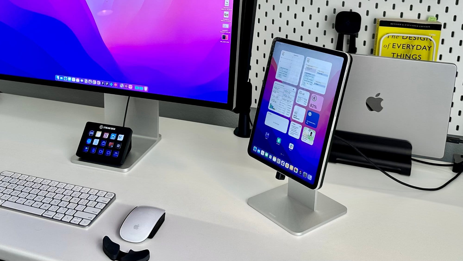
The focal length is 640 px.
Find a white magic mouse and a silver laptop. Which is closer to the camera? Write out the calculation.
White magic mouse: at (142, 223), depth ≈ 111.5 cm
Silver laptop: at (400, 101), depth ≈ 129.1 cm
Depths: 111.5 < 129.1
Closer: white magic mouse
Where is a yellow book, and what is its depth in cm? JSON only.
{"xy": [407, 38], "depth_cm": 135.0}
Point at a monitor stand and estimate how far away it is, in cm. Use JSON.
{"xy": [296, 207], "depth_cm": 119.5}
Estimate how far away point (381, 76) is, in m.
1.28
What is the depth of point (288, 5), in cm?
144.1
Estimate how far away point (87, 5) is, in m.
1.29
